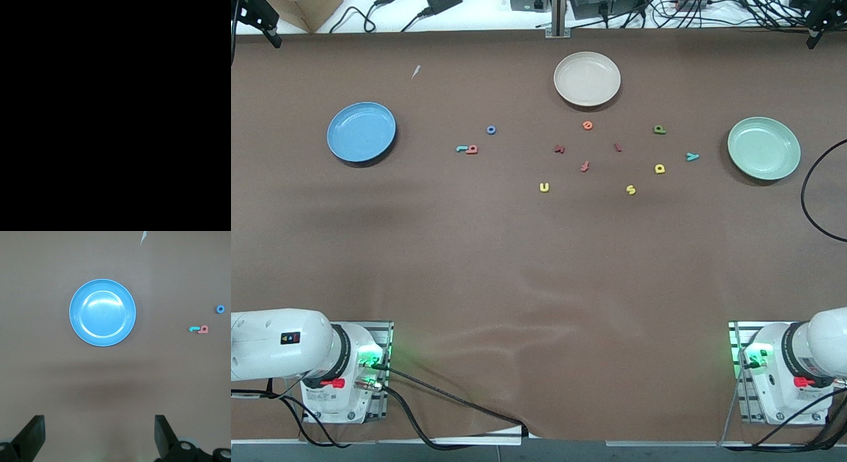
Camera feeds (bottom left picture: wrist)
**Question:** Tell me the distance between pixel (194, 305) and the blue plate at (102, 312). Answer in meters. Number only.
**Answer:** 0.290

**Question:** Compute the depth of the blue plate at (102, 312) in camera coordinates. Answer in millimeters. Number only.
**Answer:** 573

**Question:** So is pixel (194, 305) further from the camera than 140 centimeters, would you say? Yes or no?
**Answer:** no

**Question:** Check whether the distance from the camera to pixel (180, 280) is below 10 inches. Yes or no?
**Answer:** no

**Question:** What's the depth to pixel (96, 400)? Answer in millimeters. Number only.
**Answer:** 617

